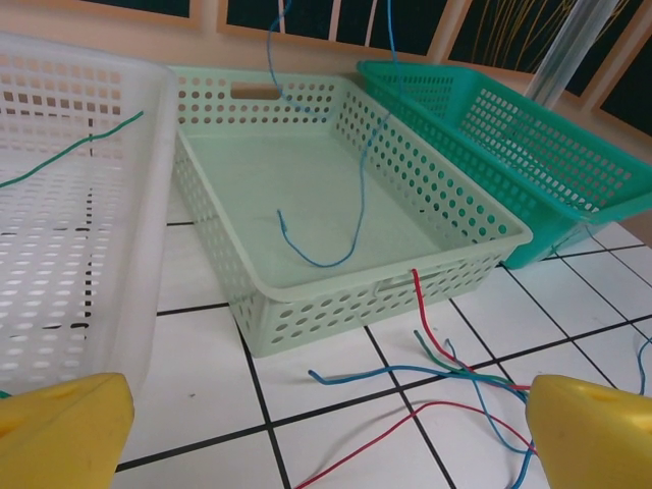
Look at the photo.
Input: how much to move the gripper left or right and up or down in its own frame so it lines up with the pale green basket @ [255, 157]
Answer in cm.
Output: 8.6 cm to the left / 4.5 cm down
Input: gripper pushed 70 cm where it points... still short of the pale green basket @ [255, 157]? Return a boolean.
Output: false
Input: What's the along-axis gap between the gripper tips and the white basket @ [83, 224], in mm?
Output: ~236 mm
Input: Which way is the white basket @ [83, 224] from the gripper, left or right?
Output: left
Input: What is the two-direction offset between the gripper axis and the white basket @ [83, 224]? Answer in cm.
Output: 20.3 cm to the left / 5.9 cm down
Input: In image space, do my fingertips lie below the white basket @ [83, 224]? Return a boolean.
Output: true
